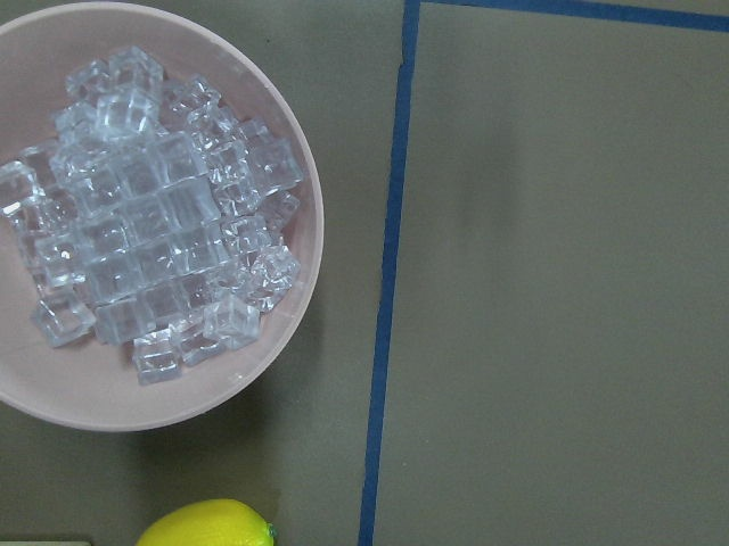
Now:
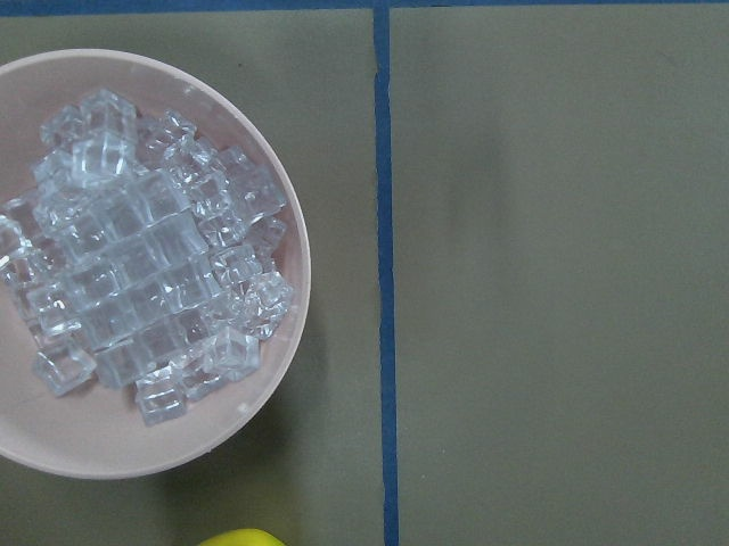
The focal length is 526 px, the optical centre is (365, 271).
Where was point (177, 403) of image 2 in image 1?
[173, 365]
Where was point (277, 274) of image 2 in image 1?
[285, 248]
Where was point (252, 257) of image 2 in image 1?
[263, 229]
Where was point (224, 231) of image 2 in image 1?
[239, 200]
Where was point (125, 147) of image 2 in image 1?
[150, 106]
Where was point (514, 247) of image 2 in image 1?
[517, 248]
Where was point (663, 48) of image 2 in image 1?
[681, 71]
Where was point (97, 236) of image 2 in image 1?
[111, 191]
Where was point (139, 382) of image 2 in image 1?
[137, 341]
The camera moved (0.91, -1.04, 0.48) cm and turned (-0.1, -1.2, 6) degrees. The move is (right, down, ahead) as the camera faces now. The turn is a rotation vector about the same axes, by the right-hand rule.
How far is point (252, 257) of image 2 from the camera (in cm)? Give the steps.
Same point in image 1: (263, 229)
Lens distortion: small
With the camera's turn undone = (263, 229) rotated by (0.1, 1.2, -6) degrees = (270, 239)
Shift in x = 270 - 252 = 18 px
Pixels from centre = 270 - 365 = -95 px
Depth = (focal length * move right - pixels from centre * move ahead) / shift = (526 * 0.91 - (-95) * 0.48) / 18 = (478.66 - (-45.6)) / 18 = 524.26 / 18 = 29.1 cm
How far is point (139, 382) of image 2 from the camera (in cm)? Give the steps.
Same point in image 1: (137, 341)
Lens distortion: small
With the camera's turn undone = (137, 341) rotated by (0.1, 1.2, -6) degrees = (158, 362)
Shift in y = 362 - 382 = -20 px
Pixels from centre = 362 - 271 = 91 px
Depth = (focal length * move down - pixels from centre * move ahead) / shift = (526 * (-1.04) - 91 * 0.48) / (-20) = (-547.04 - 43.68) / (-20) = -590.72 / (-20) = 29.5 cm
